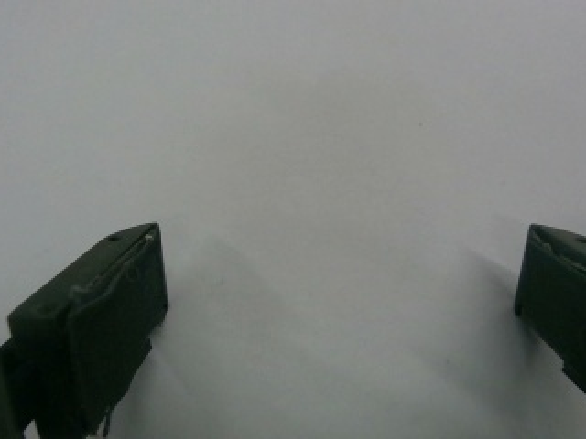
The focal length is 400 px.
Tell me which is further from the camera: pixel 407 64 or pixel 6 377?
pixel 407 64

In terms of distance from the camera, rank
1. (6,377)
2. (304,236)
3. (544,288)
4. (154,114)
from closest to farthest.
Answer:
(6,377) < (544,288) < (304,236) < (154,114)

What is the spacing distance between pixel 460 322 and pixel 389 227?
31mm

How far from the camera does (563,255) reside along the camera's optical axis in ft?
0.236

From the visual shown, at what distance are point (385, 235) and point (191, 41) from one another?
0.102m

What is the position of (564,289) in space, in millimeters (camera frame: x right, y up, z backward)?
(50, -13, -70)

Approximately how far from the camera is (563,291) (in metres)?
0.071

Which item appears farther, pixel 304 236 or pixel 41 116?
pixel 41 116

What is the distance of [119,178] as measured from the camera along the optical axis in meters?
0.120

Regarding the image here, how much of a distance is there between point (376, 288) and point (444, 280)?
0.71 inches

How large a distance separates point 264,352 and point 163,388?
0.080 ft

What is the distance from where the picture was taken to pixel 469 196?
0.374 ft

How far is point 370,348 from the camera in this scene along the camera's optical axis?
9.5 cm

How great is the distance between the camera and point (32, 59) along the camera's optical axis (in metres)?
0.145

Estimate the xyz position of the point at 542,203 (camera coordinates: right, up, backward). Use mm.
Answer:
(72, 4, -112)

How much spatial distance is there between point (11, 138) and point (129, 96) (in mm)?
38

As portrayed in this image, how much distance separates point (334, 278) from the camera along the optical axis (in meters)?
0.104

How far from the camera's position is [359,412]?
8.9 cm

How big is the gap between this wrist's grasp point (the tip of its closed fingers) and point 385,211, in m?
0.016

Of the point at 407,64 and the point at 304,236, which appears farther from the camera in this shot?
the point at 407,64

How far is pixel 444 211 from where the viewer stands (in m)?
0.112

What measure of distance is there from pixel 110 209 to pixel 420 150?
9.3cm

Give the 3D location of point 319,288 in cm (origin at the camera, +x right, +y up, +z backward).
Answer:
(0.7, -1.8, -10.3)

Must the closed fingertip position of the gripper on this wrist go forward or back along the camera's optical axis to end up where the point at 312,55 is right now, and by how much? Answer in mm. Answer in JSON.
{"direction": "forward", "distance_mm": 30}

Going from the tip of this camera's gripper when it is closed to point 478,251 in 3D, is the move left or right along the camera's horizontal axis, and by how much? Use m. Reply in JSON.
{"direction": "right", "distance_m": 0.038}

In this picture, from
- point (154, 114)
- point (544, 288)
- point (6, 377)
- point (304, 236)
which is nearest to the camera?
point (6, 377)

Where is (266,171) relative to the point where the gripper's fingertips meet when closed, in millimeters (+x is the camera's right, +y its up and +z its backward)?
(-21, 21, -8)
